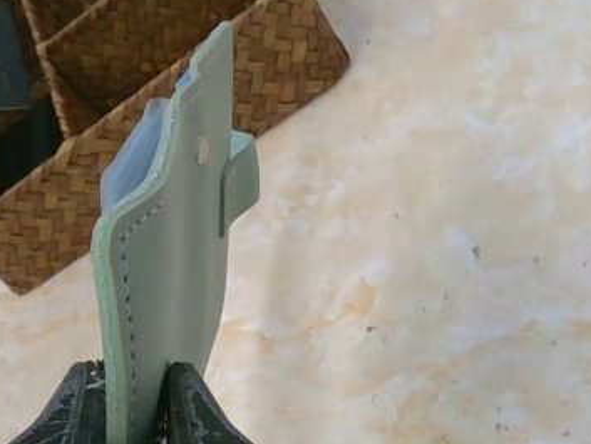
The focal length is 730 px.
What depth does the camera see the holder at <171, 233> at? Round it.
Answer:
13 centimeters
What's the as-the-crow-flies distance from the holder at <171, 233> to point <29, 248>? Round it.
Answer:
33 centimeters
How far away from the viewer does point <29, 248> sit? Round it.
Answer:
43 centimeters
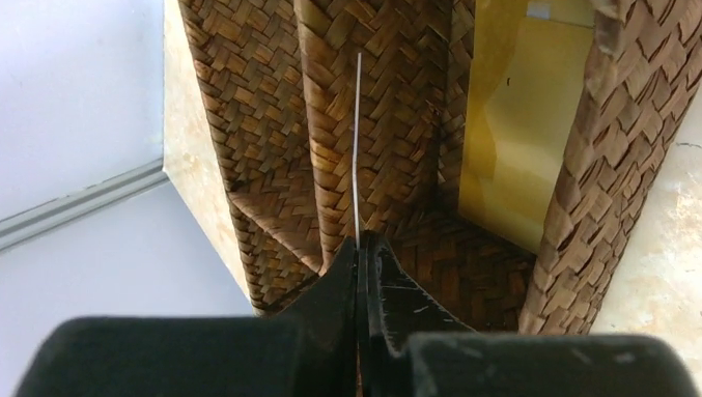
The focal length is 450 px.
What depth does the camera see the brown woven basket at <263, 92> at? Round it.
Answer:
25 centimeters
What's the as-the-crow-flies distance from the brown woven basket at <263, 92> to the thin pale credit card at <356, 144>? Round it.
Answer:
9 centimeters
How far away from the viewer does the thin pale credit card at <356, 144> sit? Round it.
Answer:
18 centimeters
